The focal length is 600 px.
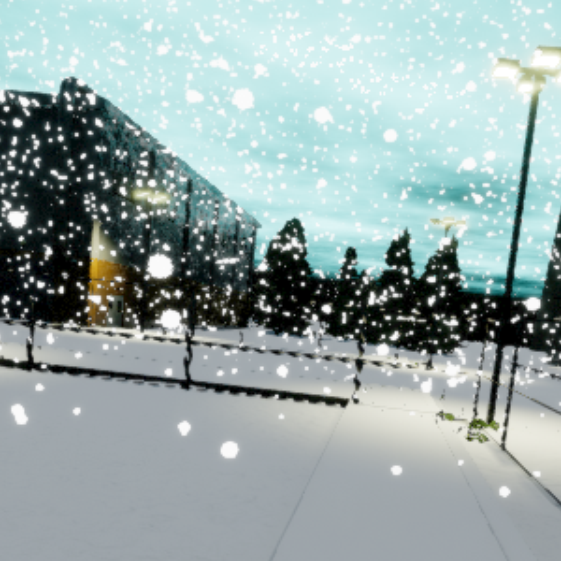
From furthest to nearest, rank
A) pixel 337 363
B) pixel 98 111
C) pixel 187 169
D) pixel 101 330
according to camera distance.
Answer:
pixel 187 169 → pixel 98 111 → pixel 101 330 → pixel 337 363

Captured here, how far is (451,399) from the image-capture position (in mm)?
23330

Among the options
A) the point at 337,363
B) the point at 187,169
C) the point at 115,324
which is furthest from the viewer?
the point at 187,169

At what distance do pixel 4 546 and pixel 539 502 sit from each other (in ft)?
25.1

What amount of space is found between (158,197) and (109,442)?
120 feet

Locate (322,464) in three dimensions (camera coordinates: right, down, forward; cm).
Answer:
(72, 313, 968)

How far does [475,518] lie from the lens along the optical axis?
7324 mm

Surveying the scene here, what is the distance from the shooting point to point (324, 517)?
6983 mm

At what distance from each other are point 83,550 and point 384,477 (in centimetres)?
494

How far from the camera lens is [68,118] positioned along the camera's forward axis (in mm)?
44585

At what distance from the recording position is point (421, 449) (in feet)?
38.0

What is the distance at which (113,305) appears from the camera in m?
50.2

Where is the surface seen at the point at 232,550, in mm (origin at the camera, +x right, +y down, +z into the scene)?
(-515, 2925, 6112)

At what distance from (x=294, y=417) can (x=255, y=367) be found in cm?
1413

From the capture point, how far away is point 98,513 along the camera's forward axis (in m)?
7.01

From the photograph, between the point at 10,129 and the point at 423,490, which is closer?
the point at 423,490

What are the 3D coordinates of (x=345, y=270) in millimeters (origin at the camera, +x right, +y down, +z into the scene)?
(8070, -747, 73370)

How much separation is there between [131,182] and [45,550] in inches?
1925

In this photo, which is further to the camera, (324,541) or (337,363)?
(337,363)

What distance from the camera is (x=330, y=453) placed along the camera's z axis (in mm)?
10561

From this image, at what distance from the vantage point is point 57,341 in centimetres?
3305

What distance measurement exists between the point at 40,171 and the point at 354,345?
34468 millimetres
